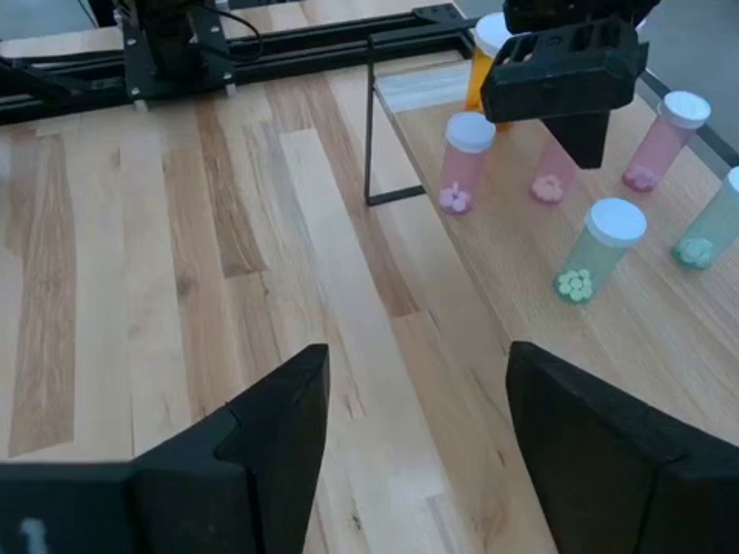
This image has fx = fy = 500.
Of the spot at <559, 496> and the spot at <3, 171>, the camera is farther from the spot at <3, 171>.
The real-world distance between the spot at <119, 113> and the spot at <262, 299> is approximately 0.33 m.
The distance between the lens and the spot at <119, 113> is 0.59 m.
